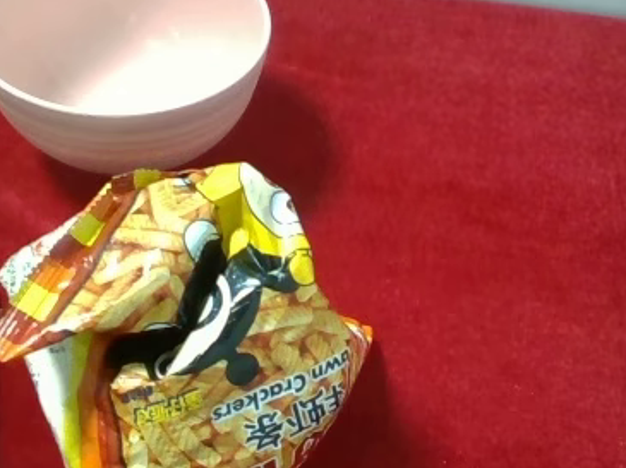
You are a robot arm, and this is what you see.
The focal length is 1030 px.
**Question:** What is the depth value of the point at (134, 419)?
(A) 7 inches (B) 14 inches
**Answer:** (B) 14 inches

**Question:** For my depth test, please say which of the point at (422, 95) and the point at (23, 131) is the farther object.
(A) the point at (23, 131) (B) the point at (422, 95)
**Answer:** (B) the point at (422, 95)

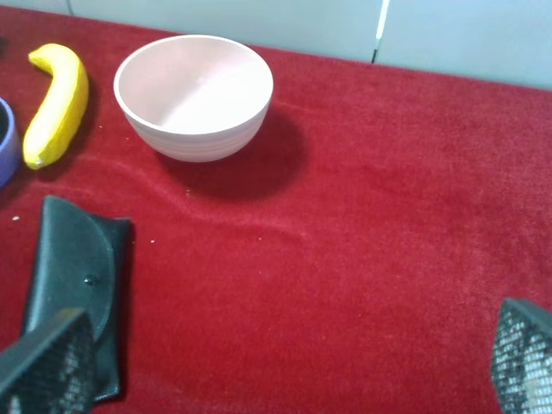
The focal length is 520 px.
**Question:** What is the depth value of the point at (423, 124)?
(A) 50 inches (B) 73 inches (C) 23 inches (D) 34 inches
**Answer:** (C) 23 inches

**Question:** For my depth test, please say which of the point at (343, 392) and the point at (34, 235) is the farther object.
(A) the point at (343, 392) (B) the point at (34, 235)
**Answer:** (B) the point at (34, 235)

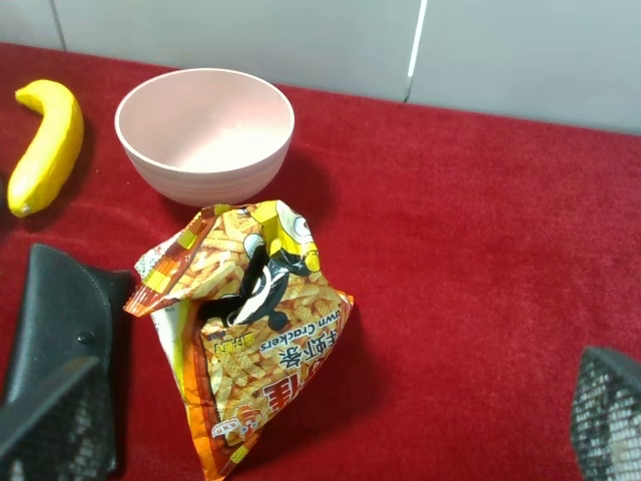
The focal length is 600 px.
**Question:** What is the depth value of the point at (368, 390)?
(A) 12 inches (B) 17 inches
**Answer:** (B) 17 inches

**Question:** For my depth test, please say which of the point at (345, 223) and the point at (170, 247) is the farther object.
(A) the point at (170, 247) (B) the point at (345, 223)
**Answer:** (B) the point at (345, 223)

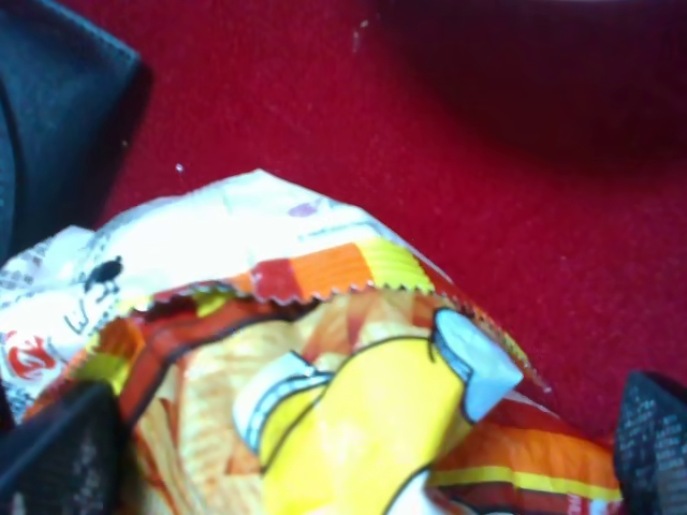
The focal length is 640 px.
**Question:** What is the depth value of the point at (657, 147)?
(A) 7 inches (B) 2 inches (C) 4 inches (D) 1 inch
**Answer:** (A) 7 inches

